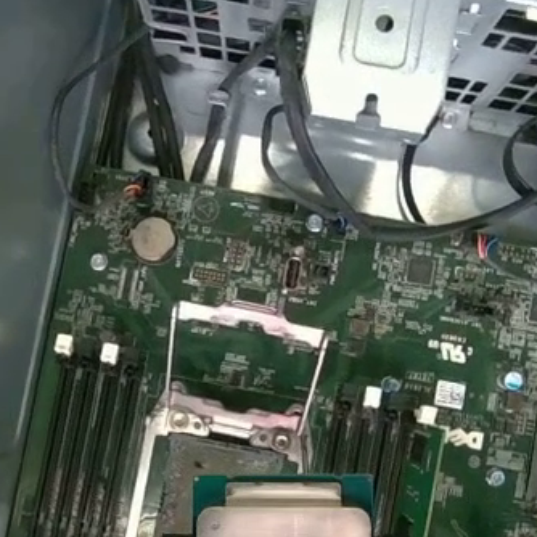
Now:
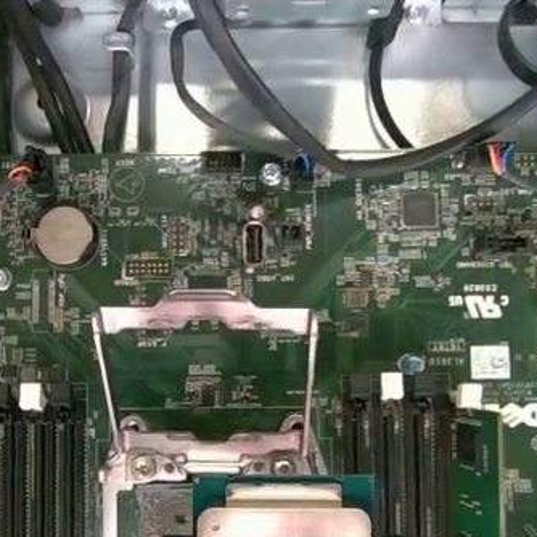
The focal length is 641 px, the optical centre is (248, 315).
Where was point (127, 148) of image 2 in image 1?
[209, 179]
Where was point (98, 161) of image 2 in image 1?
[188, 188]
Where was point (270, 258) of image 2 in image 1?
[302, 285]
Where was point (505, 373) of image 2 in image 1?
[459, 405]
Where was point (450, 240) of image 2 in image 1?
[438, 298]
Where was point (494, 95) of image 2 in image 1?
[495, 193]
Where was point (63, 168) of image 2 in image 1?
[161, 187]
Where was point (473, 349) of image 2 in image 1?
[439, 383]
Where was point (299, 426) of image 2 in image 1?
[299, 414]
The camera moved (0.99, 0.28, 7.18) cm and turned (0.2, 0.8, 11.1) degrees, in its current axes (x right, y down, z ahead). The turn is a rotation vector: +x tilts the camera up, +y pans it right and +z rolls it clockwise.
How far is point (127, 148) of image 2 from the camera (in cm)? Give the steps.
Match in image 1: (209, 179)
Lens distortion: small
With the camera's turn undone = (209, 179) rotated by (-0.2, -0.8, -11.1) degrees = (175, 192)
Disparity in x = 175 - 127 = 48 px
Pixels from centre = 175 - 248 = -73 px
Depth = (focal length * move right - pixels from centre * move ahead) / disparity = (641 * 0.99 - (-73) * 7.18) / 48 = (634.59 - (-524.14)) / 48 = 1158.73 / 48 = 24.1 cm
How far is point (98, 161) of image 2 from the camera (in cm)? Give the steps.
Match in image 1: (188, 188)
Lens distortion: small
With the camera's turn undone = (188, 188) rotated by (-0.2, -0.8, -11.1) degrees = (156, 205)
Disparity in x = 156 - 98 = 58 px
Pixels from centre = 156 - 248 = -92 px
Depth = (focal length * move right - pixels from centre * move ahead) / disparity = (641 * 0.99 - (-92) * 7.18) / 58 = (634.59 - (-660.56)) / 58 = 1295.15 / 58 = 22.3 cm
